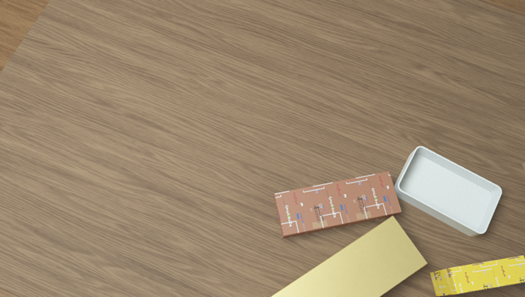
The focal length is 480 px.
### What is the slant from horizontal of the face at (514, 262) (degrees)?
0

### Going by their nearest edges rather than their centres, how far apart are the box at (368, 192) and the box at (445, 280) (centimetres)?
10

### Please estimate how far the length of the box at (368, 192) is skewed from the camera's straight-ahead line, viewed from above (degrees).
76

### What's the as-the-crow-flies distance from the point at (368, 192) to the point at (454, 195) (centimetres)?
15

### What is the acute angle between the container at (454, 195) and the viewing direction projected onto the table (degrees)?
63

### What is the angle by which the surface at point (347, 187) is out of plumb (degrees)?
90

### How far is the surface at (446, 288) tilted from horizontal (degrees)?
90

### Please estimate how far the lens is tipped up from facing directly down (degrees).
19

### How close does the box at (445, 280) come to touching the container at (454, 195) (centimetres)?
4

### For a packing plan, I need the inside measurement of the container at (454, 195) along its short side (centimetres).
8

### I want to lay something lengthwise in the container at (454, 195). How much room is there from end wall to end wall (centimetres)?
14

